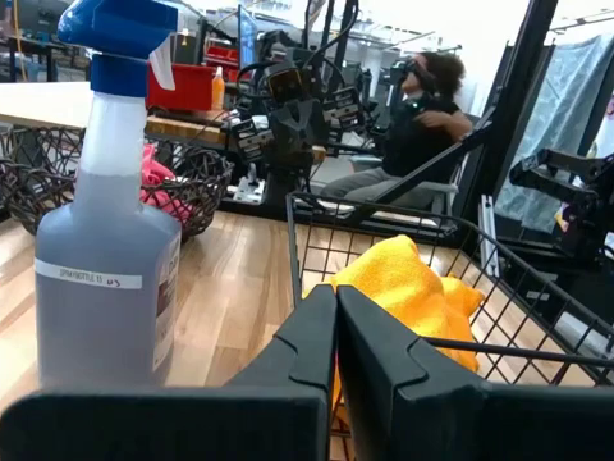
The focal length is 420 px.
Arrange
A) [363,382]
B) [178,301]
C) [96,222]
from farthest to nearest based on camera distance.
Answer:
[178,301]
[96,222]
[363,382]

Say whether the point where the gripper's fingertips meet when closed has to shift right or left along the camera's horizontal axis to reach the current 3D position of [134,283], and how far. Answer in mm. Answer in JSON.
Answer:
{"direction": "left", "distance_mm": 123}

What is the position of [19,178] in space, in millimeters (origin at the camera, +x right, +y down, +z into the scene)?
(-334, -60, 472)

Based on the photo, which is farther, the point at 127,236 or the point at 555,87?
the point at 555,87

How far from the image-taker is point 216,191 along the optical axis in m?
0.55

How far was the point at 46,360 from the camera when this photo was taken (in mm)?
293

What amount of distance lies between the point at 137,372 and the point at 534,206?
126.05 inches

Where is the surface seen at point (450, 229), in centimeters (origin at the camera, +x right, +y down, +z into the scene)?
(28.2, -0.1, 81.5)

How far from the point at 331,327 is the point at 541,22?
2.525 ft

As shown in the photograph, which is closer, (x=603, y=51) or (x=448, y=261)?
(x=448, y=261)

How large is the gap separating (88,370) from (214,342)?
12.6 centimetres

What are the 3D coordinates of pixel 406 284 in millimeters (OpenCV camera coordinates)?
(79, 44, 333)

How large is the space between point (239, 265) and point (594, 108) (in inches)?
113.05

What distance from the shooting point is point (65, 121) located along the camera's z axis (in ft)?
4.61

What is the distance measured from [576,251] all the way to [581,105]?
2261 mm

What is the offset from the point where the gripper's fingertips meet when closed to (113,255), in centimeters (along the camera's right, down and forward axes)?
(-13.4, -0.4, 15.6)

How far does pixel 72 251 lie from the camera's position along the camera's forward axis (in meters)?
0.26

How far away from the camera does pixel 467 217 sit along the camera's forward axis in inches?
30.71

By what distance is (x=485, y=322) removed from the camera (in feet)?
1.76

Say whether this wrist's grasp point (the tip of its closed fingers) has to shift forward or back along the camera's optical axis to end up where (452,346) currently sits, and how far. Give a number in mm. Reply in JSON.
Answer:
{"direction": "forward", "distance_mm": 151}

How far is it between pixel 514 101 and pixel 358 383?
755 millimetres

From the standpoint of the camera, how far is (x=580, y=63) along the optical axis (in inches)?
101.92

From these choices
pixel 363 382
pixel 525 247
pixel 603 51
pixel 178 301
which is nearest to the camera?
pixel 363 382

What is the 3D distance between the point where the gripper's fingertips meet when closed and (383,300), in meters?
0.22

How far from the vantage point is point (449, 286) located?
0.41m

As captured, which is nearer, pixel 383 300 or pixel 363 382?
pixel 363 382

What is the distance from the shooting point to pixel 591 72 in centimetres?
249.8
